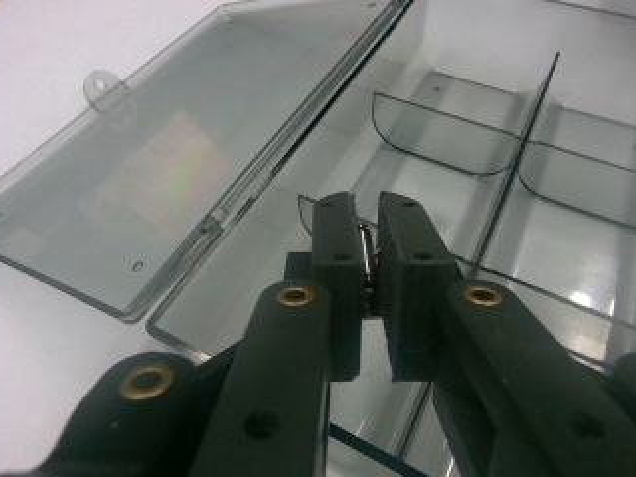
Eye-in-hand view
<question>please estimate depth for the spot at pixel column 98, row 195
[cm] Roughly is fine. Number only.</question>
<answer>18</answer>
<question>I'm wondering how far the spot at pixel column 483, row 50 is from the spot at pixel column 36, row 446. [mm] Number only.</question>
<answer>224</answer>
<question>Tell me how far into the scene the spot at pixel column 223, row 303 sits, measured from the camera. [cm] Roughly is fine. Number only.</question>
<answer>15</answer>
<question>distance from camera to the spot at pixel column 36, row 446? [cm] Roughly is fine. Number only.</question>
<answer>13</answer>
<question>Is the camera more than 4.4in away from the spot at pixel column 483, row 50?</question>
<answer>yes</answer>
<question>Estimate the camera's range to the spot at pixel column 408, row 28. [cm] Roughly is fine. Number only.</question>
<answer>18</answer>
